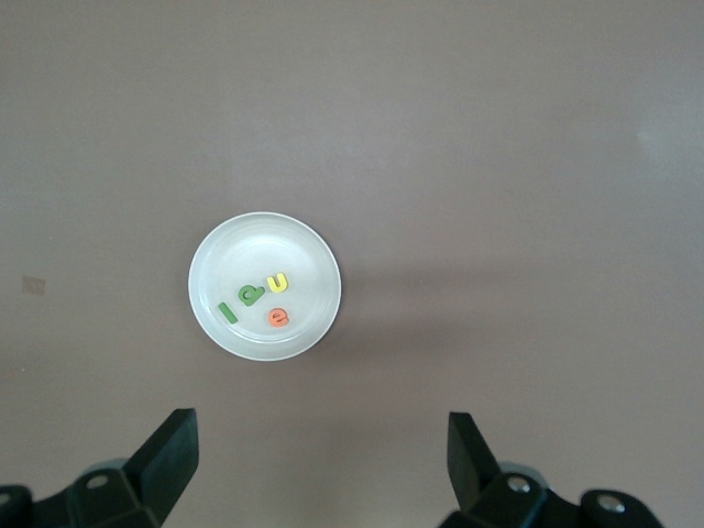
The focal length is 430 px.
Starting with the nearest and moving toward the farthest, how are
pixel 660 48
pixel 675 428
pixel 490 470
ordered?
pixel 490 470 < pixel 660 48 < pixel 675 428

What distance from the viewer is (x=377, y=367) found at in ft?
1.963

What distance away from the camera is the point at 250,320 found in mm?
582

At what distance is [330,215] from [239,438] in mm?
345

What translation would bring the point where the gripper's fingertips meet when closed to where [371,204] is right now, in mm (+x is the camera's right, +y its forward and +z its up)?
(33, 404, 142)

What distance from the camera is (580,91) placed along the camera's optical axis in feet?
1.812

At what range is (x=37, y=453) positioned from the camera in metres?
0.608

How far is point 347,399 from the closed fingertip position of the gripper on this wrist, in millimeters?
459

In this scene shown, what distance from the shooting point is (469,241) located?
1.890 feet

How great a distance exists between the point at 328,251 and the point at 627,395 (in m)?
0.477

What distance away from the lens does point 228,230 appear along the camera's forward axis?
0.554 meters

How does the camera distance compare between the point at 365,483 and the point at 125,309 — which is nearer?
the point at 125,309

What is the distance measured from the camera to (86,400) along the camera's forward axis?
0.598 m

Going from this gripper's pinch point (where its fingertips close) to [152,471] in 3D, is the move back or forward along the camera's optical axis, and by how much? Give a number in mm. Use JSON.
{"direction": "back", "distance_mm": 48}

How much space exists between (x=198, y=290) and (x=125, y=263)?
0.110 meters

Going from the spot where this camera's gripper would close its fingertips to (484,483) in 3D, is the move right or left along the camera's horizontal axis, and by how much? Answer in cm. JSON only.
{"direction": "right", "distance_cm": 4.5}

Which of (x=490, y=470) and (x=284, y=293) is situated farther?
(x=284, y=293)

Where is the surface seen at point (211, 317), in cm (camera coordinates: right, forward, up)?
(-19.2, 57.2, -6.9)

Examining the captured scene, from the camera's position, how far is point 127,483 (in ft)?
0.355

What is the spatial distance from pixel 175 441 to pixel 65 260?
55.6cm

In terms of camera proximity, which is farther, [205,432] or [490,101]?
[205,432]

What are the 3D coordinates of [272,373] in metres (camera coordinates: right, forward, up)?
(-0.116, 0.597, -0.151)

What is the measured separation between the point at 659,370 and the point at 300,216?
21.78 inches

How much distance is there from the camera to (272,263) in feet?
1.881

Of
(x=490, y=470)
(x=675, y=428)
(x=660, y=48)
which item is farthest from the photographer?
(x=675, y=428)

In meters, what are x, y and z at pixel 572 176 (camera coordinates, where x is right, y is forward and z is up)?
(0.292, 0.567, 0.120)

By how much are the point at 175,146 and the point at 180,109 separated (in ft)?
0.158
